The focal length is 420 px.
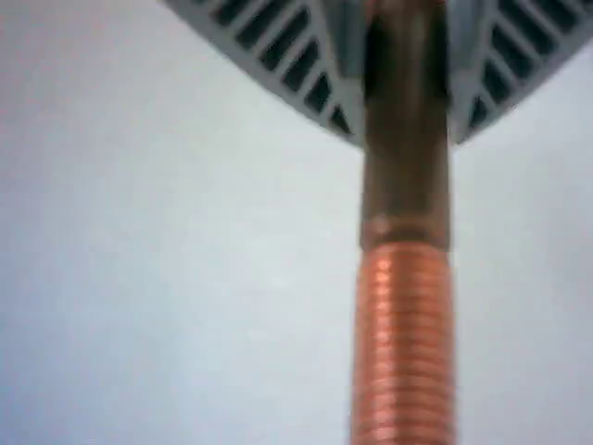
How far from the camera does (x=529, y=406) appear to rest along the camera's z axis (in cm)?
23.9

